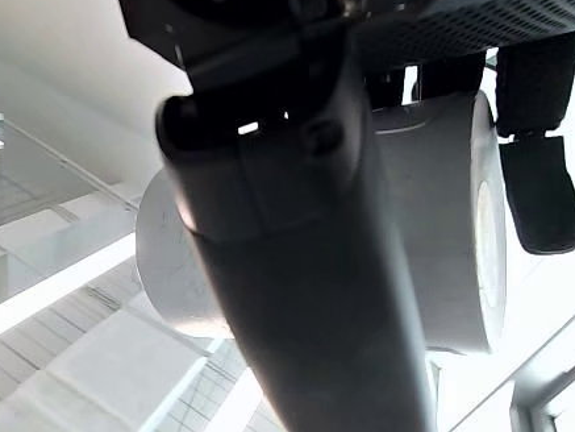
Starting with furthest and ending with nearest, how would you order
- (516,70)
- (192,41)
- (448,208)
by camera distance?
(516,70) → (448,208) → (192,41)

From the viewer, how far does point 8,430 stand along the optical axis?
1.413 m

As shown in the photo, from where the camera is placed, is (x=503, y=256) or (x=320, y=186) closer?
(x=320, y=186)

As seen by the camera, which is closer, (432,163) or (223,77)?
(223,77)

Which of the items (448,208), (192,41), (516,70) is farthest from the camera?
(516,70)

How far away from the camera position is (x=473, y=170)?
0.262 ft

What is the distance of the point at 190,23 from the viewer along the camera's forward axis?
1.86 inches

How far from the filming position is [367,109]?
0.176 ft

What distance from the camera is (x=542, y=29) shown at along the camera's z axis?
72 millimetres

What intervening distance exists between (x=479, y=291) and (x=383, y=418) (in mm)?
31

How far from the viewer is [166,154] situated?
50mm

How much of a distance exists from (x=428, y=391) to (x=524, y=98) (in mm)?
91

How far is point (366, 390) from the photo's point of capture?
0.060 meters

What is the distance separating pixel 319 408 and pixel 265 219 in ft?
0.111

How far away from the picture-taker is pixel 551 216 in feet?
0.412

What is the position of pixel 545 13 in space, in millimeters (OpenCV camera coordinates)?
(38, -30, 65)

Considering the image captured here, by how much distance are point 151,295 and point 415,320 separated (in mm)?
90

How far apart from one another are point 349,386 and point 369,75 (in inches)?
2.66

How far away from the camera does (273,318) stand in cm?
5.5

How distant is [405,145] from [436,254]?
23mm

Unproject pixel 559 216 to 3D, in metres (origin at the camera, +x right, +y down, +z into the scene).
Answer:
(0.080, 0.001, 0.125)

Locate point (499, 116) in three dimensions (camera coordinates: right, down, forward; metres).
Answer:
(0.060, -0.028, 0.123)

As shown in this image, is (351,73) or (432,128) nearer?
(351,73)
